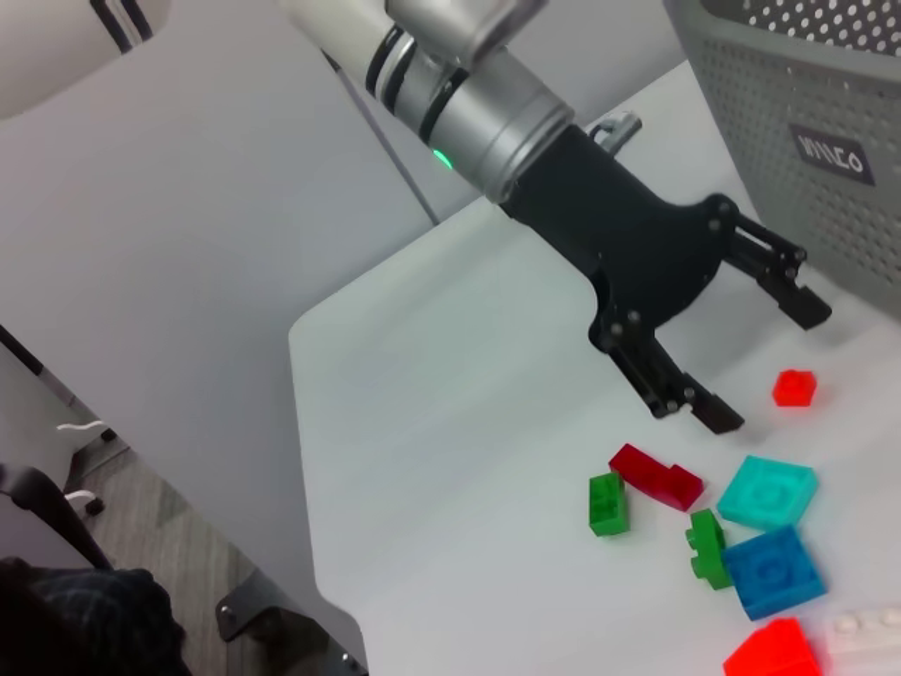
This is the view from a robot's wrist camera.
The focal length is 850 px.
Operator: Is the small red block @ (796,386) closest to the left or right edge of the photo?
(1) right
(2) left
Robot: 1
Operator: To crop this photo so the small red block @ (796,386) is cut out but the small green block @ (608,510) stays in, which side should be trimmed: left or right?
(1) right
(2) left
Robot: 1
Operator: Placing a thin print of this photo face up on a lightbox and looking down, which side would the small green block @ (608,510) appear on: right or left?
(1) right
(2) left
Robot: 1
